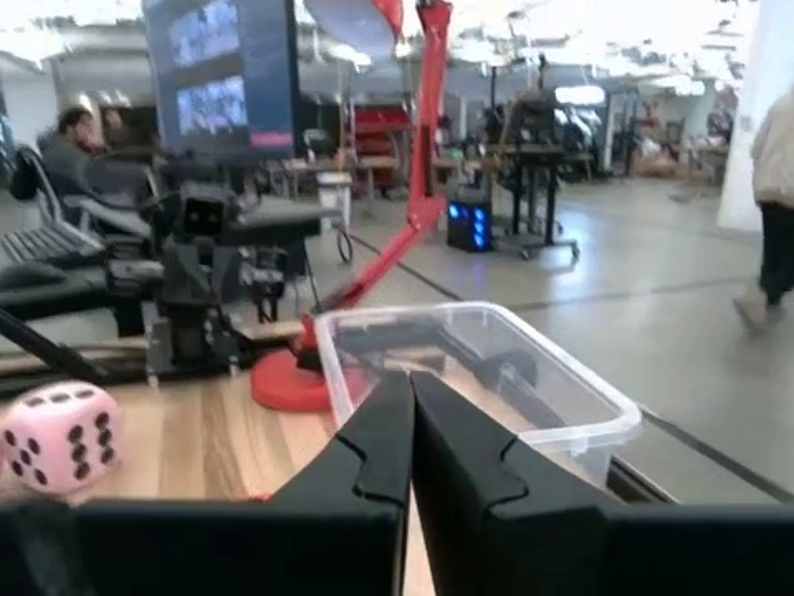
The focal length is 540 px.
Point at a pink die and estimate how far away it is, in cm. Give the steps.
Location: (62, 422)
Opposite edges: (46, 386), (80, 486)
Size in pixels = sqrt((80 - 46)**2 + (486 - 386)**2) = 106 px
Actual size ~ 10.4 cm
Distance from the camera = focal length * actual size / size in pixels = 540 * 10.4 / 106 = 53.0 cm
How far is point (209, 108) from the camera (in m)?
1.200
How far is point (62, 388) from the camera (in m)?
0.535
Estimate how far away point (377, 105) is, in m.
5.298
